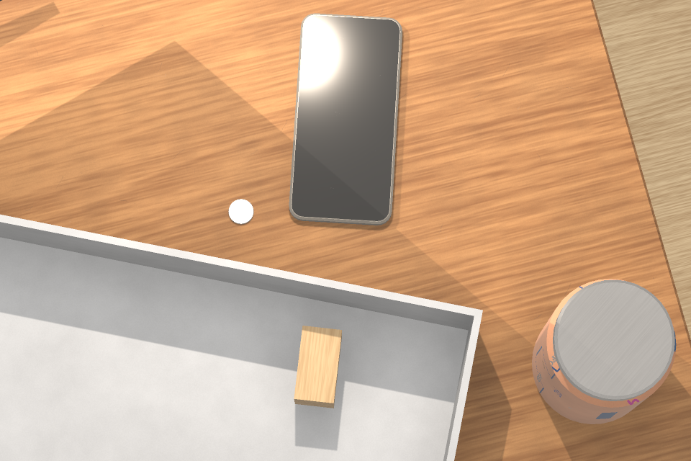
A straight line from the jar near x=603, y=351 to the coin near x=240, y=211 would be 0.31 metres long.
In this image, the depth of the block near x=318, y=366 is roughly 1.57 metres.
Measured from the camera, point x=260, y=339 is 1.61 metres away.
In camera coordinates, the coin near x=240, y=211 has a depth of 1.63 metres.
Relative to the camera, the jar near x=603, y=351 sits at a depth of 1.47 metres.
